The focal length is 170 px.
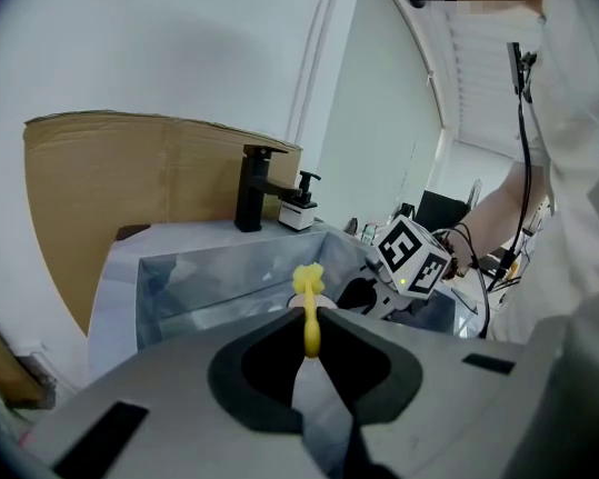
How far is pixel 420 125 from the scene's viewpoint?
1.526 metres

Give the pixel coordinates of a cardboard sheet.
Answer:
(113,178)

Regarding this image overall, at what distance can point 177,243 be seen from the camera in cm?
24.6

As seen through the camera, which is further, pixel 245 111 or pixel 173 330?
pixel 245 111

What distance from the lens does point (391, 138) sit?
46.83 inches

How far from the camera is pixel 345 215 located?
3.933 ft

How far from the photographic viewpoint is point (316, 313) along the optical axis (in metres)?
0.108

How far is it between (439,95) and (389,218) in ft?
6.978

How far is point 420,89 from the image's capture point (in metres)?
1.199

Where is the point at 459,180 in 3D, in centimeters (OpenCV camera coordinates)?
(342.9, -121.3, 260.1)

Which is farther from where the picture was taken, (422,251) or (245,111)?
(245,111)

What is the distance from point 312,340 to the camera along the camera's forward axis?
9.6cm

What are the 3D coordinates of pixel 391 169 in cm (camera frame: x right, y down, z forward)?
(90.0, -67.8, 142.1)

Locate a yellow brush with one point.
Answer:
[307,283]

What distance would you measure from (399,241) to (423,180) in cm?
337.9

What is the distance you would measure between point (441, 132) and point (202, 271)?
4.421m

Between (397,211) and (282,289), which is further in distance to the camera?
(397,211)

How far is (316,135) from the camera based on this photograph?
45.0 centimetres

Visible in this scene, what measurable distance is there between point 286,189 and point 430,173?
3.898 m
